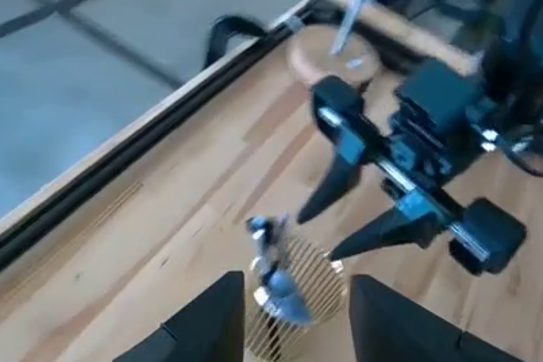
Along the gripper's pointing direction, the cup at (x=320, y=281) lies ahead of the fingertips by 240 mm.
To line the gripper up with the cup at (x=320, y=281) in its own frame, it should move 35 mm right and 123 mm down.
